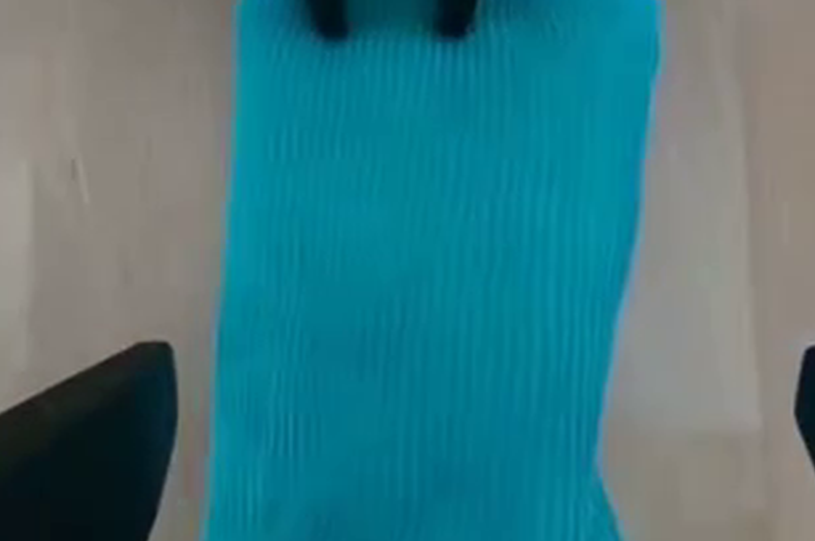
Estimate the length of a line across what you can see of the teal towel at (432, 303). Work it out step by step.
Actual span ≈ 7.4 cm
Opposite edges: (224, 303), (619, 303)
Apparent span = 619 - 224 = 395 px
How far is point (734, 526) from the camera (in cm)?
17.1
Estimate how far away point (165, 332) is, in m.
0.16
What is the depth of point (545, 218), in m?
0.16
